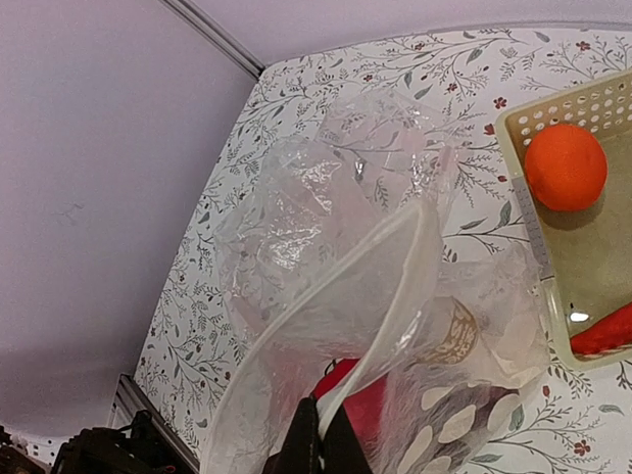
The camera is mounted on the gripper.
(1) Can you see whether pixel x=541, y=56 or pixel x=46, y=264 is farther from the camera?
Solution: pixel x=46, y=264
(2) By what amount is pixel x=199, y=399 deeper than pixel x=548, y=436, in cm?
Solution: 24.3
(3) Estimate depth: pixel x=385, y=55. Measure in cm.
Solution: 48.2
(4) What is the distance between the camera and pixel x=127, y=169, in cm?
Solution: 57.4
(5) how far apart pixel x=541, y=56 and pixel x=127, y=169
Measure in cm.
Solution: 68.3
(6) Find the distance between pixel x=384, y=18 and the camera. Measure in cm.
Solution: 47.7
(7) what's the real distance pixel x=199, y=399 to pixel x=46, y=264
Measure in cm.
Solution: 35.5
